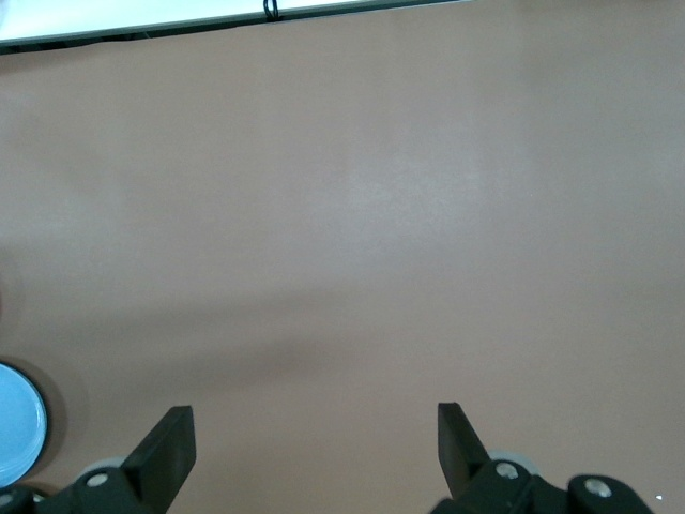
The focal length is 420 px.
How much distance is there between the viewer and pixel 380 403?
63.5 cm

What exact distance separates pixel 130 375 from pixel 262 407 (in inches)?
8.24

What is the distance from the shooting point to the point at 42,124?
61.0cm

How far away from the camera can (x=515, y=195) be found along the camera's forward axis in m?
0.620

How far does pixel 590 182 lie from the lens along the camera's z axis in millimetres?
620

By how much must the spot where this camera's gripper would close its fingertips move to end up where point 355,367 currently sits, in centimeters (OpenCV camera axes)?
(2.7, 10.7, 46.9)

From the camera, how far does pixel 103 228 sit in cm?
61.9

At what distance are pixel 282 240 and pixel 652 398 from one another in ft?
2.042

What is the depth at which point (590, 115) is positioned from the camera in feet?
2.016

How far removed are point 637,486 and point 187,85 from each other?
0.925m

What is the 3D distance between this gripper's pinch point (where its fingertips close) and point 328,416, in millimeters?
506

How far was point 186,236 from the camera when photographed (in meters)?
0.620

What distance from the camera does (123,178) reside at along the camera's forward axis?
615 mm

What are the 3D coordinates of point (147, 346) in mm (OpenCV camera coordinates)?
(-302, 134, 629)

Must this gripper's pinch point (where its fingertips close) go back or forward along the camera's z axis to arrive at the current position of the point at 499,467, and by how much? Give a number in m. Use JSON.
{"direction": "back", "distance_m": 0.058}

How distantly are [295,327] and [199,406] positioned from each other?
19.4 centimetres

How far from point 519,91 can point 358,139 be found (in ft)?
0.824

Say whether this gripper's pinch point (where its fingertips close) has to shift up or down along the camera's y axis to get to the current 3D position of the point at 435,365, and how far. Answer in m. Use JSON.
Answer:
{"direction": "down", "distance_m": 0.104}

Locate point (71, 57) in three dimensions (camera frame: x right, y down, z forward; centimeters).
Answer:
(-40.5, -29.7, 60.6)

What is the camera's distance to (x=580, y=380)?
635mm

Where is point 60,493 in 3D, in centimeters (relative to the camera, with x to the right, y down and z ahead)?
(-7.2, 5.9, 10.3)

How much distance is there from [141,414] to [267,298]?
0.267 metres
